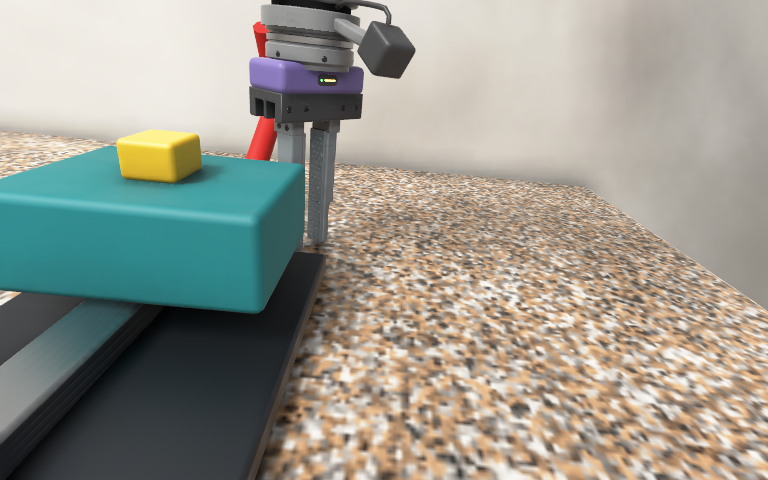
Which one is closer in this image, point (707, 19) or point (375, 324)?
point (375, 324)

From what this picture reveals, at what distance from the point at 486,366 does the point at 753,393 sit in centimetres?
16.0

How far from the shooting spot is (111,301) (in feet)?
0.702

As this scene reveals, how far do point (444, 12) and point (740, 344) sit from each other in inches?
20.10

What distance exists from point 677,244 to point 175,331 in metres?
0.782

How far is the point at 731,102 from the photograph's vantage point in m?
0.609

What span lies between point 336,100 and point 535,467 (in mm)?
267

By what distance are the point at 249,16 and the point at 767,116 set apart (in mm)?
777

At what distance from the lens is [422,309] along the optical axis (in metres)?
0.295

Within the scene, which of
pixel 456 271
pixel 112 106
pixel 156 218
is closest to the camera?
pixel 156 218

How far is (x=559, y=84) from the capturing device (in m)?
0.606

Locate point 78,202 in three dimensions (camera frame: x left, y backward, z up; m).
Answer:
(0.141, -0.190, 0.017)

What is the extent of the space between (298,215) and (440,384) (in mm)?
140

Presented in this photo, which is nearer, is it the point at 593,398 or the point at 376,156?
the point at 593,398

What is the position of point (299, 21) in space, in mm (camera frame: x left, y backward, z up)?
(54, -265, 141)

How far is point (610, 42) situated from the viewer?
58.2cm

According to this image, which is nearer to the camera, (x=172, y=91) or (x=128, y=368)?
(x=128, y=368)

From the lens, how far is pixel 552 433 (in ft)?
0.669

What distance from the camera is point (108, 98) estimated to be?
0.633 meters

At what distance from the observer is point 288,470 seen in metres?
0.174

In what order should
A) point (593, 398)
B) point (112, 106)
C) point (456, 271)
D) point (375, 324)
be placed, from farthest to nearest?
point (112, 106) > point (456, 271) > point (375, 324) > point (593, 398)

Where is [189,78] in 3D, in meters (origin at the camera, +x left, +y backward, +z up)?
(0.292, -0.618, 0.243)

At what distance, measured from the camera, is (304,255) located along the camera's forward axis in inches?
12.62
